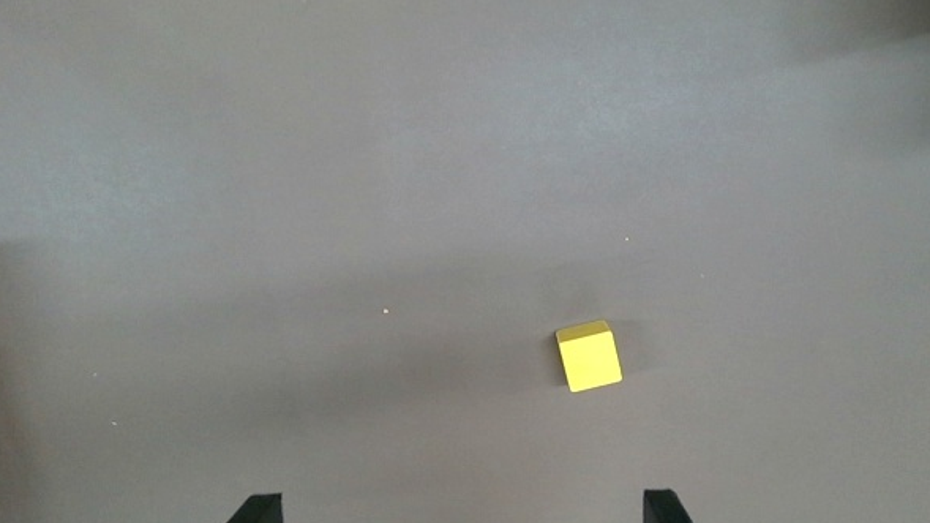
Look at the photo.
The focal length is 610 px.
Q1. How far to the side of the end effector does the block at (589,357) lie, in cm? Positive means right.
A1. 9.2

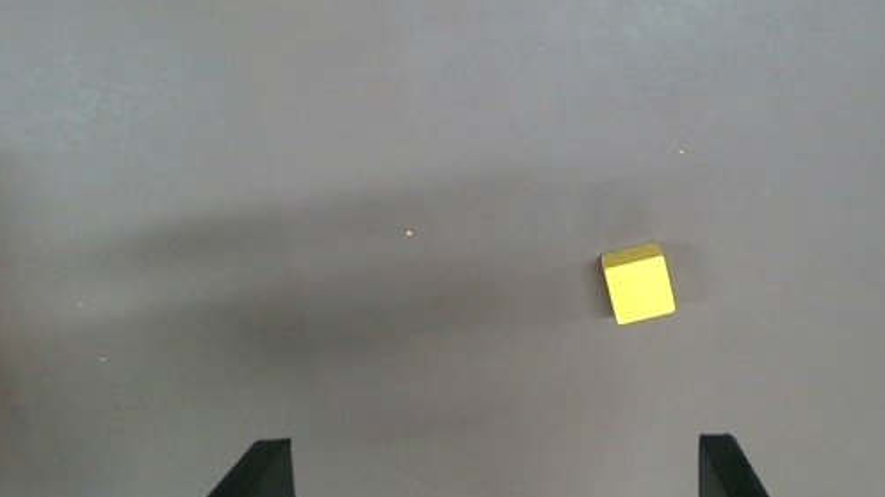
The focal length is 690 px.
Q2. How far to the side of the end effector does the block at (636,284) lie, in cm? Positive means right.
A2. 9.1

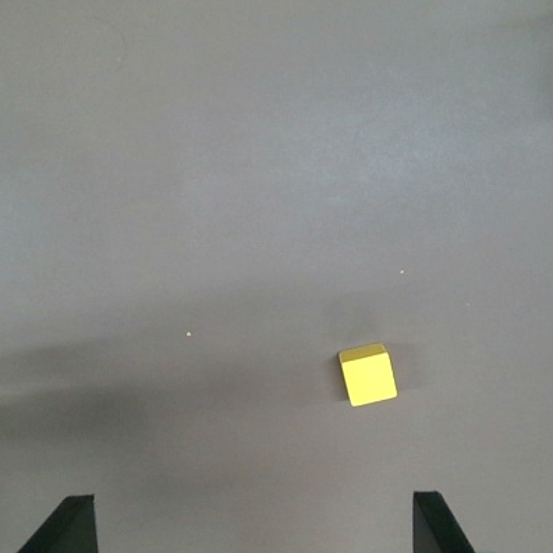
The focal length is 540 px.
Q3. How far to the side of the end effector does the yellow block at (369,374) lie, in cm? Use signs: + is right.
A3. 9.6

